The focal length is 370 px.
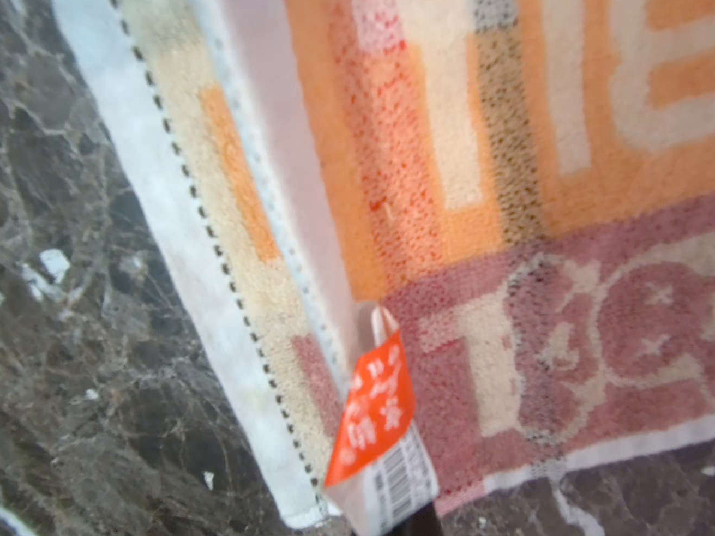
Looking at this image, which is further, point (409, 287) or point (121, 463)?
point (121, 463)

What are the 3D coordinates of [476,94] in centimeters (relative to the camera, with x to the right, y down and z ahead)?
(2.7, -3.7, 8.0)

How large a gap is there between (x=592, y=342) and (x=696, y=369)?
3.5cm

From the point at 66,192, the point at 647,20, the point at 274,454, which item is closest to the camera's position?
the point at 647,20

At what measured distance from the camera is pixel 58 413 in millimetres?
121

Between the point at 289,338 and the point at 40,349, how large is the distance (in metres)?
0.073

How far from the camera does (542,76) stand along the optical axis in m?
0.078

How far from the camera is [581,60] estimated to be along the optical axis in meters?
0.077

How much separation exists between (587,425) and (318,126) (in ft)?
0.370

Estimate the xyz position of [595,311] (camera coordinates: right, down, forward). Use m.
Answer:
(0.066, 0.011, 0.095)

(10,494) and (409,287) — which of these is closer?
(409,287)

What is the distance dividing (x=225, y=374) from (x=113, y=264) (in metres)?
0.041

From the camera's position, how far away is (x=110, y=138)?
0.095 meters

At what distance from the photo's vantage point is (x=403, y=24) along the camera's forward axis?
0.077 meters

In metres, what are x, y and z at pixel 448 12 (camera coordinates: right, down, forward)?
(0.019, -0.050, 0.075)

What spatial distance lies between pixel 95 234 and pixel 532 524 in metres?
0.164

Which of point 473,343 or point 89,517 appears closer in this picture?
point 473,343

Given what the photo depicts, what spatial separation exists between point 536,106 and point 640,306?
0.198 feet

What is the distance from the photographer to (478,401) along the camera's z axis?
4.13 inches

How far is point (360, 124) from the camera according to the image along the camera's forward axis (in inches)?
3.26

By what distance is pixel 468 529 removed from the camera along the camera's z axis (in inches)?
5.05

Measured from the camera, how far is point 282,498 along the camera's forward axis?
12.7 cm

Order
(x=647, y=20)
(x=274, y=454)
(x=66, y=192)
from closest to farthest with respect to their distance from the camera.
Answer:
(x=647, y=20) < (x=66, y=192) < (x=274, y=454)
